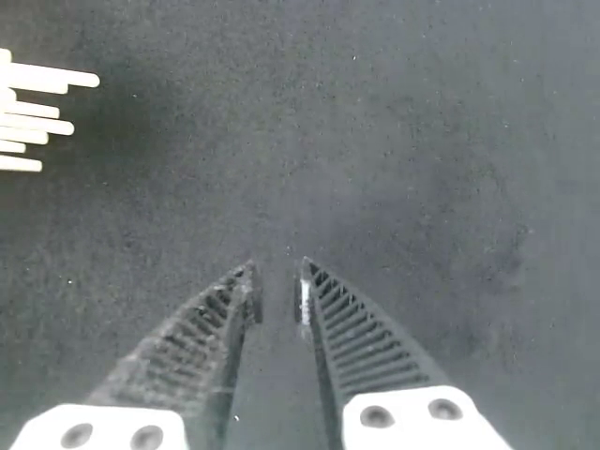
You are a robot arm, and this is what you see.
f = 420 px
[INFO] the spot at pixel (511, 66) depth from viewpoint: 10.0 inches
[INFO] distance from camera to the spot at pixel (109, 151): 7.5 inches
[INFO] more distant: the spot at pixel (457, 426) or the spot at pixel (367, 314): the spot at pixel (367, 314)
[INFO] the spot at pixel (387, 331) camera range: 3.9 inches
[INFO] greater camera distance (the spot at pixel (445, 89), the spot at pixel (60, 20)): the spot at pixel (445, 89)
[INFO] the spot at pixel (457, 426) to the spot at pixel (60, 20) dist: 8.6 inches
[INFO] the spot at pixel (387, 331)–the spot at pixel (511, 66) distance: 8.8 inches
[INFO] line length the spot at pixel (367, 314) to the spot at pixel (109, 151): 5.6 inches
